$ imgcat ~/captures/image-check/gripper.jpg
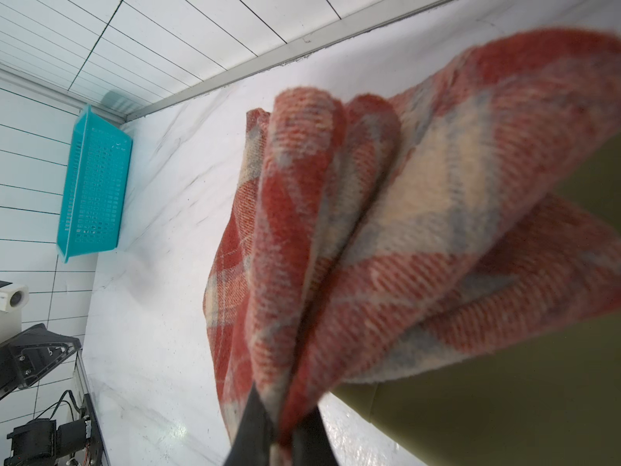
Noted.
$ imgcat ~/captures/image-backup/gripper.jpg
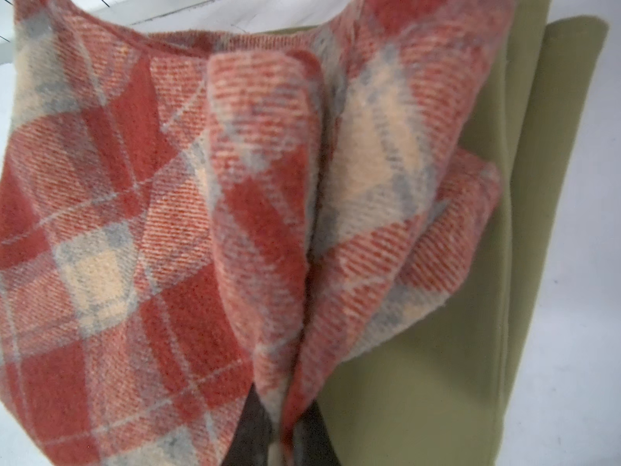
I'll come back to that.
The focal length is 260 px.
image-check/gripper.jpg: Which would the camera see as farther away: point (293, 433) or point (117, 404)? Point (117, 404).
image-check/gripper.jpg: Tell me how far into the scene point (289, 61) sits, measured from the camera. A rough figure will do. Roughly 28 cm.
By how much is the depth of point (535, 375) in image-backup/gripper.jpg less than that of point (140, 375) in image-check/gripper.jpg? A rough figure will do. 32 cm.
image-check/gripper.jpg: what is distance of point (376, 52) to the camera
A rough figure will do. Roughly 22 cm.
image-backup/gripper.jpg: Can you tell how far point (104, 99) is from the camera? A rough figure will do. Roughly 10 cm.
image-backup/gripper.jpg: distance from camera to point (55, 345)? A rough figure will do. Roughly 11 cm.
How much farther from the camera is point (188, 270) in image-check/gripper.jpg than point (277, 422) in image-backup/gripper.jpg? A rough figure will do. 30 cm.
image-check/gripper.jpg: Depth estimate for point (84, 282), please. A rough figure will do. Roughly 76 cm.
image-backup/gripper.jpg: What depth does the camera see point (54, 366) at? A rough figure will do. Roughly 11 cm.
